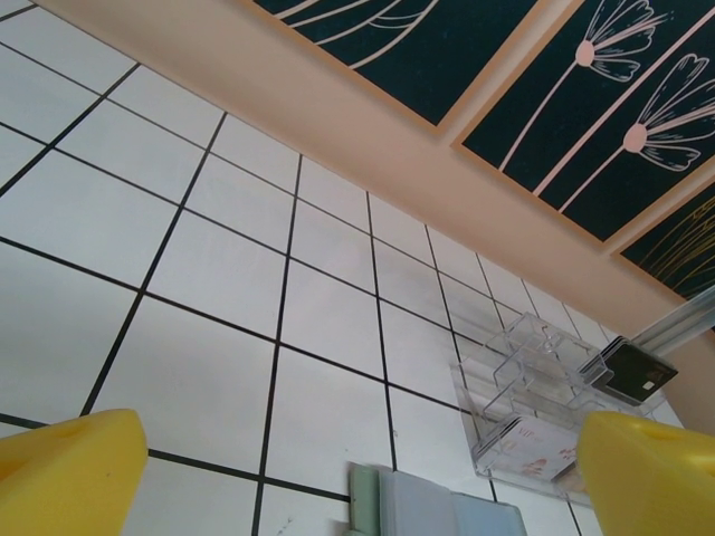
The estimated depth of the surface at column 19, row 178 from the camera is 29.1 centimetres.
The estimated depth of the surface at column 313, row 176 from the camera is 52.8 centimetres.
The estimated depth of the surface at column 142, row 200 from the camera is 34.2 centimetres.
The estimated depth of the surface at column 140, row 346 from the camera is 26.2 centimetres.
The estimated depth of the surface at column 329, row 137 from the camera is 56.2 centimetres.
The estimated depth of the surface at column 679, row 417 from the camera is 74.2 centimetres.
